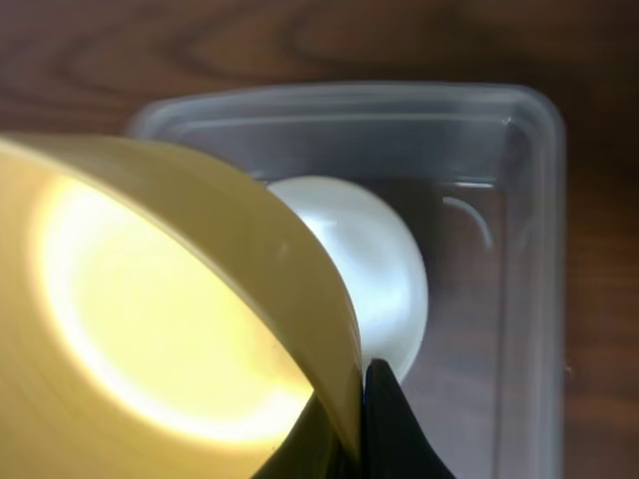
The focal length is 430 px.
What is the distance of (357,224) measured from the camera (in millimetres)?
202

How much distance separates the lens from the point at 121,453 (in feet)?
0.445

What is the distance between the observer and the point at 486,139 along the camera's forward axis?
0.172m

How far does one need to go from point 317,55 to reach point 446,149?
0.139 metres

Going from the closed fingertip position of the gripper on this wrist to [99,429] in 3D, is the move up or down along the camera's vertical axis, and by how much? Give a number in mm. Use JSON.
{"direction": "down", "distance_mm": 23}

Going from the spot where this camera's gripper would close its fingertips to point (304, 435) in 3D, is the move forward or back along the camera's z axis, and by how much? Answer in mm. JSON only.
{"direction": "back", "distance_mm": 29}

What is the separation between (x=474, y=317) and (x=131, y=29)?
33.6 cm

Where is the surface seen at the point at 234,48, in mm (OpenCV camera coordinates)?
(-60, -138, 315)

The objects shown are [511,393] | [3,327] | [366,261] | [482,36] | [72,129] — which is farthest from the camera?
[72,129]

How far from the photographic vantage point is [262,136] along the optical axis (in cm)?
19.9

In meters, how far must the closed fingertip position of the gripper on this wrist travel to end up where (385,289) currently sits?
0.108

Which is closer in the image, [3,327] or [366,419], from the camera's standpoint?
[366,419]

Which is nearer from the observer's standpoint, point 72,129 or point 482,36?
point 482,36

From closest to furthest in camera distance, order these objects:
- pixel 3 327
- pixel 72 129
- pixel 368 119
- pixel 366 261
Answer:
pixel 3 327, pixel 368 119, pixel 366 261, pixel 72 129

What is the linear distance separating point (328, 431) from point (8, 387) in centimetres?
11.2

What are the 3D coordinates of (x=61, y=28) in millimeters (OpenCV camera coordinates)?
(-217, -179, 380)

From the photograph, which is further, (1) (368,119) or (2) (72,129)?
(2) (72,129)

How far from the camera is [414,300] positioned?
0.638 feet

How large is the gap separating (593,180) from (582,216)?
20mm

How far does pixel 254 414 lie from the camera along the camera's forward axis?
13.6 cm

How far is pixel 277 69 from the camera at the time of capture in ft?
0.984

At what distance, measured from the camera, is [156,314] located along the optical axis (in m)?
0.135

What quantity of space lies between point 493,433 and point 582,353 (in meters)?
0.063

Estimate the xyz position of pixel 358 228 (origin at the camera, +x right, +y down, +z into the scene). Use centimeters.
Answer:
(1.9, -0.5, 20.2)

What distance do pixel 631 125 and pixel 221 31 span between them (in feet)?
0.906

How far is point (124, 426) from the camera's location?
0.139 m

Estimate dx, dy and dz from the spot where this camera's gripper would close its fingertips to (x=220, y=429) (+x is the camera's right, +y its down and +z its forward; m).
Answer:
(-0.039, 0.025, 0.044)
